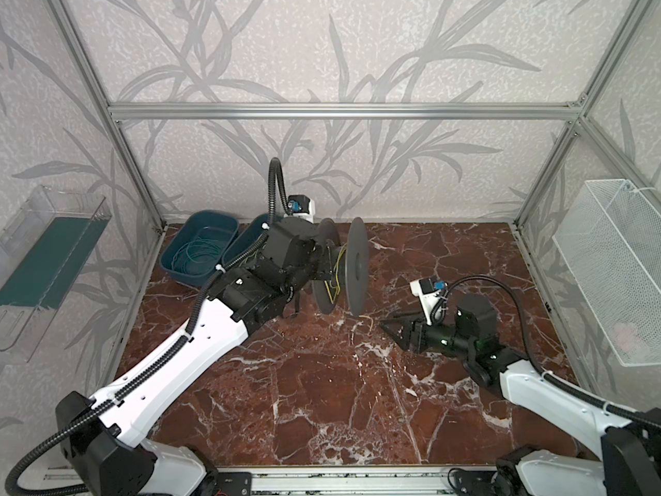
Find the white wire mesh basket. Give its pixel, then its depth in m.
(652, 297), 0.640 m
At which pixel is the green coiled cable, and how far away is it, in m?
(197, 255), 1.147 m
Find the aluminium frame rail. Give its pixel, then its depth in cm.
(579, 113), 96.2 cm
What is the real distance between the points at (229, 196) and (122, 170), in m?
0.304
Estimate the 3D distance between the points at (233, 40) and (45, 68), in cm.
39.0
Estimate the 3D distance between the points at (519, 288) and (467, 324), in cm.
50.2
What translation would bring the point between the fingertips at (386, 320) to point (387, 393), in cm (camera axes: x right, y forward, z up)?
1.2, 5.6, -17.9
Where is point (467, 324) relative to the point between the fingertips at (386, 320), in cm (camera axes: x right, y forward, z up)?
11.8, -15.6, 2.0
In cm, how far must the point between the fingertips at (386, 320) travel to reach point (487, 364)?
24.0
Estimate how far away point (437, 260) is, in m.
1.143
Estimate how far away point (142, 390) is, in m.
0.422
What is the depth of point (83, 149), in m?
0.905
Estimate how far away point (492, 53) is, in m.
0.884
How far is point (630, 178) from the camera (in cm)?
80.5
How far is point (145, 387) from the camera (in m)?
0.424
